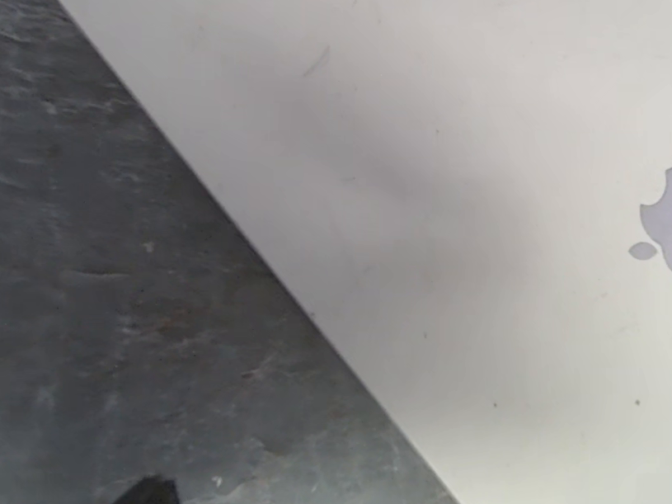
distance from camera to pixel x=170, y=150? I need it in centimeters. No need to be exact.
about 14 cm
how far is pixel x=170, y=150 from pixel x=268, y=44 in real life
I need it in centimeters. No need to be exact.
about 3 cm
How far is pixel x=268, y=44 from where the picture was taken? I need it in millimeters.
about 132 mm
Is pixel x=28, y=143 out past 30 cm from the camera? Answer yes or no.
no
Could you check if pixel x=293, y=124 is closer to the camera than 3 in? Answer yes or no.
no
